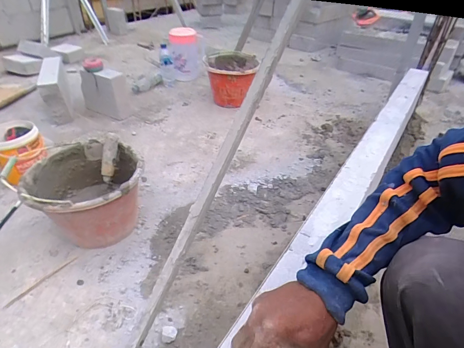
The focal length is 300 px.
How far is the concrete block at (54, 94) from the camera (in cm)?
138.5
